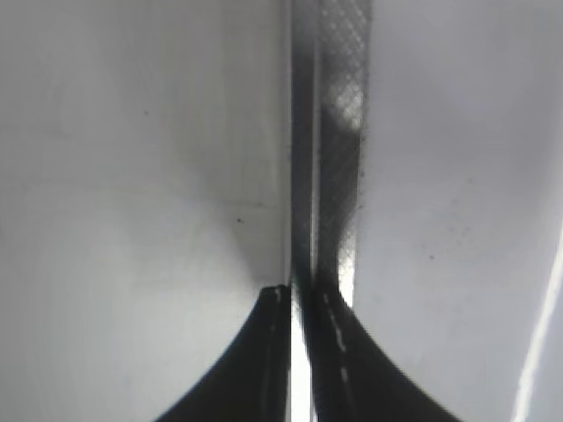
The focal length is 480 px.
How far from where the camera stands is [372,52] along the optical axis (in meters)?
0.103

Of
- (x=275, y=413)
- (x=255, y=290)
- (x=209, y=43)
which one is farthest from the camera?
(x=255, y=290)

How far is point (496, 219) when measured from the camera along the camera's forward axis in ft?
0.398

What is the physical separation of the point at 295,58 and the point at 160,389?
0.100m

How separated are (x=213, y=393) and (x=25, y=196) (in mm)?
68

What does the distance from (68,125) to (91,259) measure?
3.4cm

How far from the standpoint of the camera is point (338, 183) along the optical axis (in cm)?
11.5

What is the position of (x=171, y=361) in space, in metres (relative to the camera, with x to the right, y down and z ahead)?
(-0.031, 0.042, 0.138)

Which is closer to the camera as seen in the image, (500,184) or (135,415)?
(500,184)

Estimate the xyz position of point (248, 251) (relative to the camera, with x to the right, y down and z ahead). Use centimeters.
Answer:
(-0.8, 1.0, 12.3)

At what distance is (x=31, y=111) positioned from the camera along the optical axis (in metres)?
0.105

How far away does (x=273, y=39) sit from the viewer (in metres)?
0.101

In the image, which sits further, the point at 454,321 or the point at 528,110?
the point at 454,321

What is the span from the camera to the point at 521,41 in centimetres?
10.3

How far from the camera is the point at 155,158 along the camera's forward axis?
0.363 ft

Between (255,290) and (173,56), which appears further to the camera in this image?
(255,290)

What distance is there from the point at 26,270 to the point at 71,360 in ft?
0.097

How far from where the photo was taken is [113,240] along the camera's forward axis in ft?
0.390

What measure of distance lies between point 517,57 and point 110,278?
109mm

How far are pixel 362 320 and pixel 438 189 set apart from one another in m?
0.041

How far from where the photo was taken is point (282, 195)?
116mm

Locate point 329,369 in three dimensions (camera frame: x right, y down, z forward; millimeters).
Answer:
(8, 27, 83)

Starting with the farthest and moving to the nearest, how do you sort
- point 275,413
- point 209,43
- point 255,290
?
1. point 255,290
2. point 209,43
3. point 275,413
